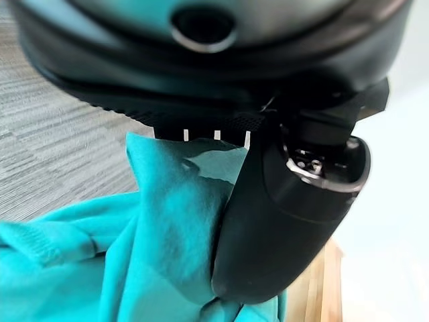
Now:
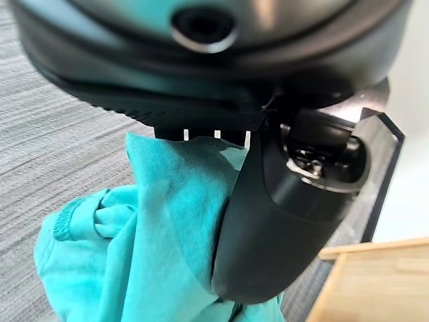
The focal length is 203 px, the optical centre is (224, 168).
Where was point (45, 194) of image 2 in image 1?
out of view
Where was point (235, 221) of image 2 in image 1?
on the gripper
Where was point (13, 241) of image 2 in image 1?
out of view
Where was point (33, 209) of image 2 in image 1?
out of view
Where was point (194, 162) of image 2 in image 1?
moved
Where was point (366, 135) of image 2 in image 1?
hidden
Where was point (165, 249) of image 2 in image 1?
moved
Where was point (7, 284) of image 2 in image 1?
out of view
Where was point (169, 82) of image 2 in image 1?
on the gripper
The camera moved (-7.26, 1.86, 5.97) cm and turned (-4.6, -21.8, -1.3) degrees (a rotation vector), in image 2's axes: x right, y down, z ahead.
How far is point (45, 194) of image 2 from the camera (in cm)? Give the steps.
In image 1: out of view, so can't triangulate
Depth ≈ 41.3 cm
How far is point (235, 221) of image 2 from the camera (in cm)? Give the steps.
In image 1: it moves with the camera, so can't triangulate
Depth ≈ 7.1 cm
